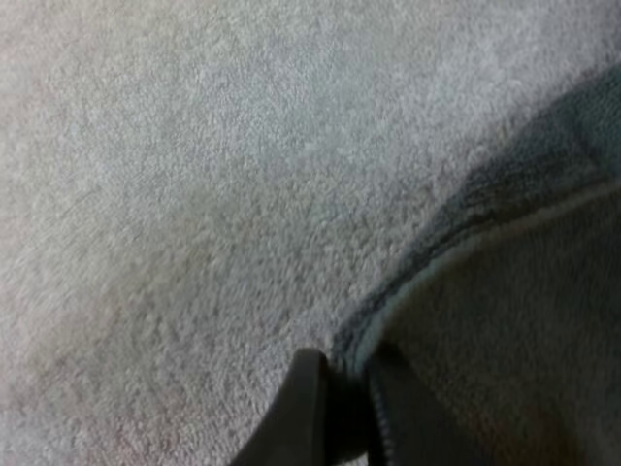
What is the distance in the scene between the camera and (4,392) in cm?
26.6

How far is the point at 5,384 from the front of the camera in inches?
10.49
